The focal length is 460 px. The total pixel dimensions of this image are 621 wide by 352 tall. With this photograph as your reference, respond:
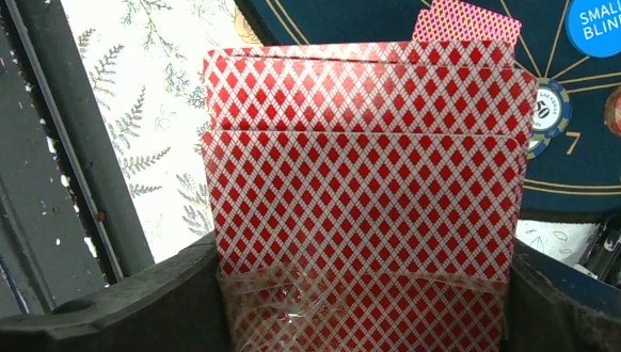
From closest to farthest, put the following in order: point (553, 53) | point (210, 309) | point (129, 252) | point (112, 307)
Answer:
point (112, 307)
point (210, 309)
point (553, 53)
point (129, 252)

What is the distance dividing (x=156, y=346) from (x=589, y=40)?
0.322 m

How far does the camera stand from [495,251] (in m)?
0.092

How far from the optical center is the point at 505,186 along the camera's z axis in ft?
0.289

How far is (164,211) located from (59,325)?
0.919 feet

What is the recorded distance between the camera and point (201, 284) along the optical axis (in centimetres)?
9.7

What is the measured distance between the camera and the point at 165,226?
1.099ft

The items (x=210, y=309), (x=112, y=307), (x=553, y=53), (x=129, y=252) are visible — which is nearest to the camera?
(x=112, y=307)

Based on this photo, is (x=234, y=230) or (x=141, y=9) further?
(x=141, y=9)

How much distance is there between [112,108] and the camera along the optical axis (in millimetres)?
321

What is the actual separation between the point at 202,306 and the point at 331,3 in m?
0.245

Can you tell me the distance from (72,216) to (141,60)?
0.385ft

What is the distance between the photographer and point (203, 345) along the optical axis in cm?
9.7

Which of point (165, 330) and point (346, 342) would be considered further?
point (346, 342)

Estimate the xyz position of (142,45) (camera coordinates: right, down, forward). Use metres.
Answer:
(-0.108, -0.085, 0.312)

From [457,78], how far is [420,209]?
1.07 inches

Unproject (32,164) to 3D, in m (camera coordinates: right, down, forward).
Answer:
(-0.184, -0.008, 0.329)

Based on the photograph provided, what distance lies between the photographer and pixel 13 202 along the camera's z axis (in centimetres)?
33.4

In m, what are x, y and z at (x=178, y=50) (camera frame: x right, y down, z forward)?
(-0.085, -0.082, 0.311)

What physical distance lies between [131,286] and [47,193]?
0.918 ft

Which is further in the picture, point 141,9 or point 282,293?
point 141,9

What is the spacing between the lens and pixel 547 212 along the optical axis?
317 mm

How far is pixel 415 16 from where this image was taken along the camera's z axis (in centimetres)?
29.5
